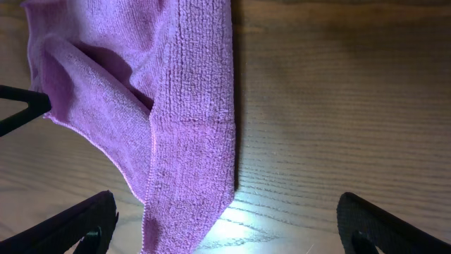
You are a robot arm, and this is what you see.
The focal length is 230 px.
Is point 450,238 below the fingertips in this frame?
Yes
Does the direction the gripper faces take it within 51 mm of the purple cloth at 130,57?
No
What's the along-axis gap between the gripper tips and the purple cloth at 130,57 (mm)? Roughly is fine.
145
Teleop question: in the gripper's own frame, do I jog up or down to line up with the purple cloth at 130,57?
up
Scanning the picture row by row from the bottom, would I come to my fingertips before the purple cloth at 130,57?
Yes
